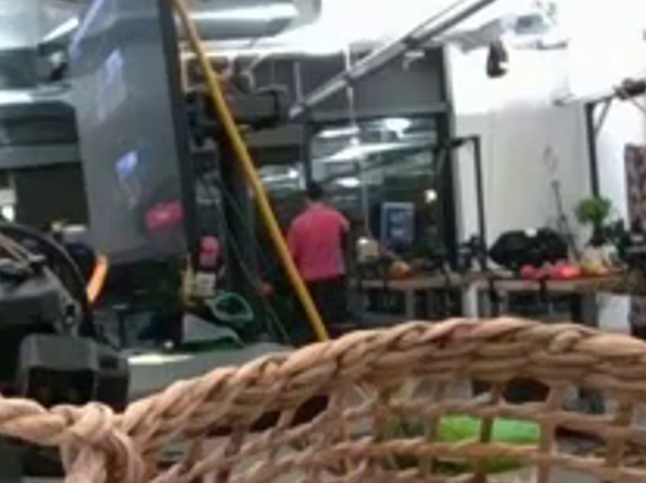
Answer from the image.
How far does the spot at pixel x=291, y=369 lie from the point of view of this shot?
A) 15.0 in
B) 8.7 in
A

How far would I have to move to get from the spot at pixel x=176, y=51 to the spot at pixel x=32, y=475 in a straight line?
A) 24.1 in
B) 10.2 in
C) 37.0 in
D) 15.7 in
A

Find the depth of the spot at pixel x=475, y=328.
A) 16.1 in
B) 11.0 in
A

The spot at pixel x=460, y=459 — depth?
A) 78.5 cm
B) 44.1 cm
B

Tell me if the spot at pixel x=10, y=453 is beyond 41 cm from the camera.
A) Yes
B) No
A

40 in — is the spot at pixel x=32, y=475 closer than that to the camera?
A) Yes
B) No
A

